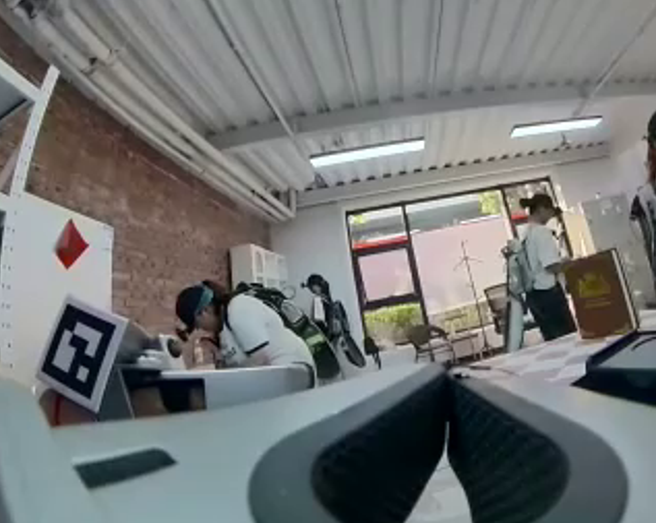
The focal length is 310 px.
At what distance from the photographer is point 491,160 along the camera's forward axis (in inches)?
158.94

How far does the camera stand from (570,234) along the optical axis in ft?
12.013

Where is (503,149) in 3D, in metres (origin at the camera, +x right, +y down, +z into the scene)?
(2.517, -1.635, 3.859)

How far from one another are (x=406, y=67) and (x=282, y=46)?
1050mm

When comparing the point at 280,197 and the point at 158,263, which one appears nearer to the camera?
the point at 158,263

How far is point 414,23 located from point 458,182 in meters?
2.781

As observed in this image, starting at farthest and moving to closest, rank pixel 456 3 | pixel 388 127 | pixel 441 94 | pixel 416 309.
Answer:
pixel 416 309
pixel 388 127
pixel 441 94
pixel 456 3

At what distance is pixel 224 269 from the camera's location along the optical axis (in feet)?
12.083

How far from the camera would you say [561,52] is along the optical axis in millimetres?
1890

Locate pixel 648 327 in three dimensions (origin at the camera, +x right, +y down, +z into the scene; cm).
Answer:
(73.6, 20.6, 49.1)

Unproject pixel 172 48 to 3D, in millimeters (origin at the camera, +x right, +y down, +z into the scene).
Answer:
(-1273, -1477, 2059)

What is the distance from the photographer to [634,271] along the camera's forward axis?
292.8 centimetres

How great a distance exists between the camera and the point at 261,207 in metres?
4.310

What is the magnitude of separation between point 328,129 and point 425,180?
6.524 ft

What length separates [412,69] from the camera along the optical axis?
91.65 inches

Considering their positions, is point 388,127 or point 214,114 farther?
point 388,127

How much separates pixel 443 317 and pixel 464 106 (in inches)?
110.56

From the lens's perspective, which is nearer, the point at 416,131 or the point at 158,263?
the point at 158,263

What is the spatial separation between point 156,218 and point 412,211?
3.193m

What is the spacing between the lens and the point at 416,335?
4044mm

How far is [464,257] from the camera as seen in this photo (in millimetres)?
4091

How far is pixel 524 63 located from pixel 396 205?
8.925 ft

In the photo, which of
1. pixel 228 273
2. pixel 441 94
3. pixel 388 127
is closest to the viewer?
pixel 441 94
